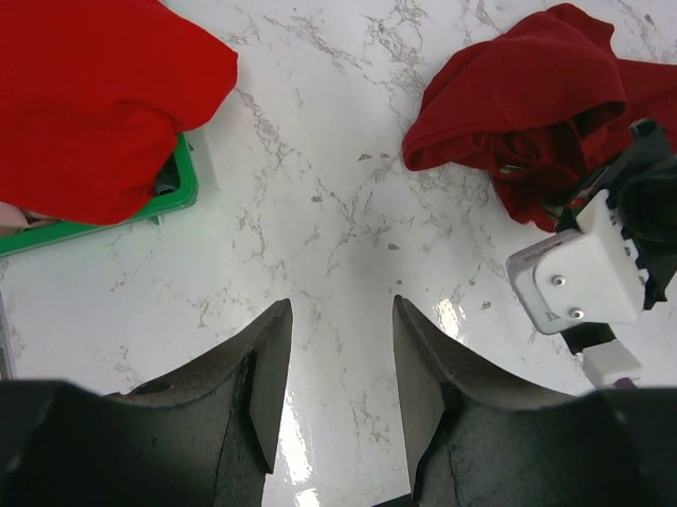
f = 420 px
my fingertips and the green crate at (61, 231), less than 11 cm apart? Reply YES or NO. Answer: NO
